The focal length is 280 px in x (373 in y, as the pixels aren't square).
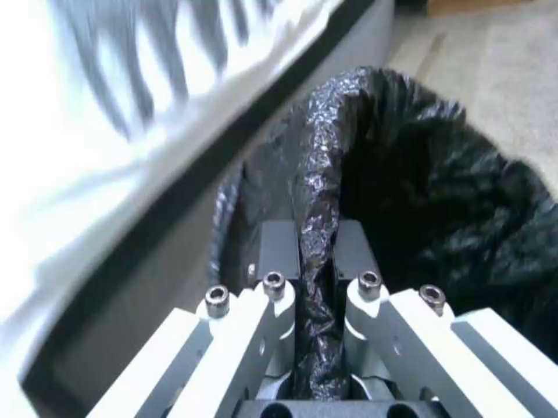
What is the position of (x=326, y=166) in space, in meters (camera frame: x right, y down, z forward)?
(0.019, -0.014, 0.119)

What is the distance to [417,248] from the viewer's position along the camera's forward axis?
0.676 feet

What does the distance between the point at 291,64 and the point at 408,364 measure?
61.7 cm

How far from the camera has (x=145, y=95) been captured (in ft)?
1.12

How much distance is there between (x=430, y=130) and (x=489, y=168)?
51 mm

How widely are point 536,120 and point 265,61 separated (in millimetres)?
682

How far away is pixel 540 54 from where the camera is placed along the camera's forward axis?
88.5 centimetres

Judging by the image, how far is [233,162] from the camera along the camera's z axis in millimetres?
561

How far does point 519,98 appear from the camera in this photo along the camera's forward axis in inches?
30.22

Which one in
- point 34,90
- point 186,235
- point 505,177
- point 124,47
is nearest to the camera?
point 505,177

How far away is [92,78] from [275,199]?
26.8 cm

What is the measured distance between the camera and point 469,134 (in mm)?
179

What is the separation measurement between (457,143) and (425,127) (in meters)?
0.03

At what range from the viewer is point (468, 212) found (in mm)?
198

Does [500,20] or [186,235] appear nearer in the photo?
[186,235]

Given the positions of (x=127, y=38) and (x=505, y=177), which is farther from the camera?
(x=127, y=38)

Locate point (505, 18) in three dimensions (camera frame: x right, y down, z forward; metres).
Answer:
(0.879, -0.573, 1.113)

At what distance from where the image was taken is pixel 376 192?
181 mm

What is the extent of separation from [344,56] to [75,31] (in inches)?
28.27

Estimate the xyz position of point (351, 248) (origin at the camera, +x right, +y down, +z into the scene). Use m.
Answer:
(0.027, 0.010, 0.109)

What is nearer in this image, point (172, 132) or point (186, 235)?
point (172, 132)

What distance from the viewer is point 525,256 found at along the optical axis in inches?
7.60

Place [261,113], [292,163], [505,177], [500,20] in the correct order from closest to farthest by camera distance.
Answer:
[292,163]
[505,177]
[261,113]
[500,20]
